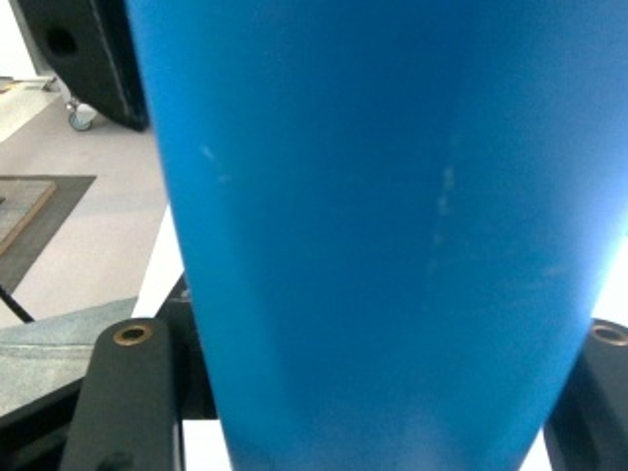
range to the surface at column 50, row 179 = 153.4 centimetres
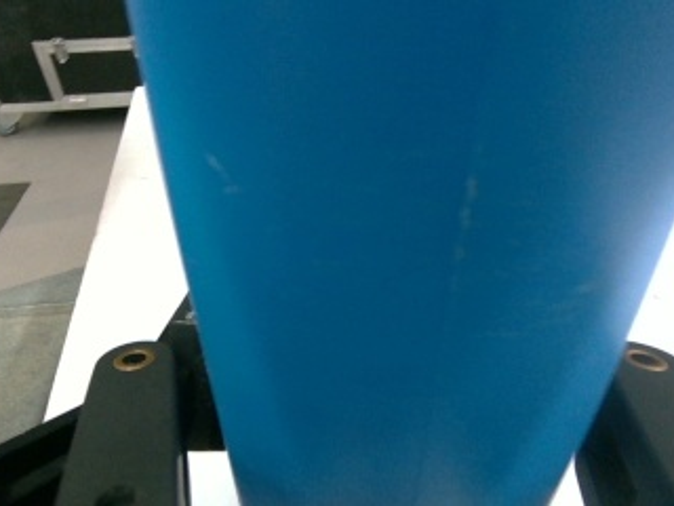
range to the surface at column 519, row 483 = 6.6 centimetres
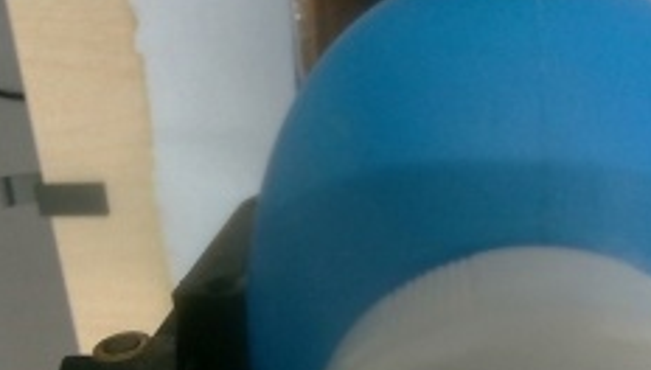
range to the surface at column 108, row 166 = 40.3 centimetres
